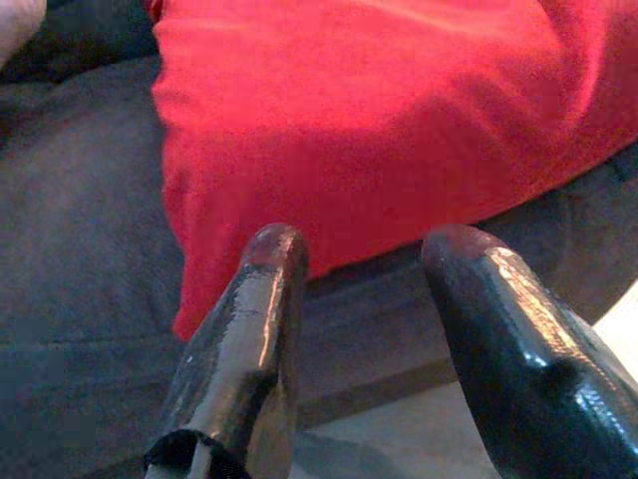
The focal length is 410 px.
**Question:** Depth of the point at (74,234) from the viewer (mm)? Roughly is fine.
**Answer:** Close to 293 mm.

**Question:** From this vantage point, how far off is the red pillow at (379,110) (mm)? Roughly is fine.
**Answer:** Looks like 212 mm.

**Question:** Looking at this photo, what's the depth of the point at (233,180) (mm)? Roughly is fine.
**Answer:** The camera is 214 mm from the point at (233,180).

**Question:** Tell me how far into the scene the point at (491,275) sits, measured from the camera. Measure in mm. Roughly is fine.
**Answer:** It's about 69 mm away.

